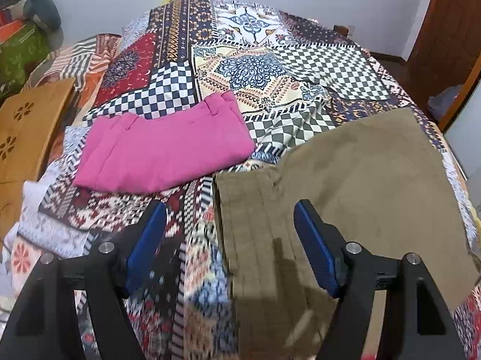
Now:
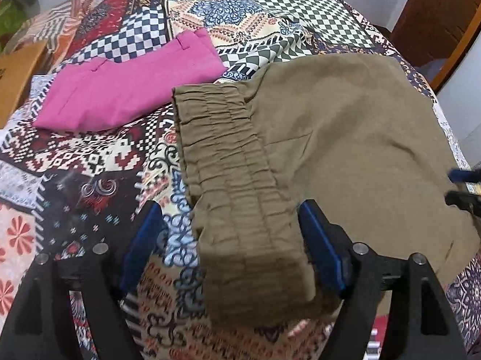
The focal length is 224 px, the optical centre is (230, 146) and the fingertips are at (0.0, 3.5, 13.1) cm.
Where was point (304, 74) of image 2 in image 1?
[324, 148]
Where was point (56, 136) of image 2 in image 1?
[95, 195]
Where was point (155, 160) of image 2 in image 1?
[196, 237]
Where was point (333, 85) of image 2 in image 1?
[351, 154]
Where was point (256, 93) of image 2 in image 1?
[282, 175]
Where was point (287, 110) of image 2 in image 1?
[310, 187]
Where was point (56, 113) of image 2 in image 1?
[95, 174]
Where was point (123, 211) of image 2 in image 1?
[167, 274]
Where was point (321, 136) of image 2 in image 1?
[339, 208]
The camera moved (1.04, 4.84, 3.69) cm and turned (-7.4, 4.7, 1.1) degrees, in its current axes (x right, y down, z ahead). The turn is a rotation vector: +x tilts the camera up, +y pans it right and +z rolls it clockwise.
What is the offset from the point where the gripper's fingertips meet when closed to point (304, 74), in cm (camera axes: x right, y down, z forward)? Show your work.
In image 1: (324, 148)
Lens distortion: too large to triangulate
Depth by eye ≈ 21.3 cm
Right of the camera ≈ 7.5 cm
Down from the camera ≈ -7.3 cm
From the fingertips = (right, down, depth) - fingertips = (7.5, -7.3, 21.3) - (0.0, 3.5, 13.1) = (7.5, -10.8, 8.2) cm
Between the fingers? no
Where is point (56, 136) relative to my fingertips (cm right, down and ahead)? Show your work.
In image 1: (95, 195)
Lens distortion: too large to triangulate
Depth by eye ≈ 21.2 cm
Right of the camera ≈ -21.3 cm
Down from the camera ≈ -1.1 cm
From the fingertips = (right, down, depth) - fingertips = (-21.3, -1.1, 21.2) - (0.0, 3.5, 13.1) = (-21.3, -4.6, 8.1) cm
Between the fingers? no
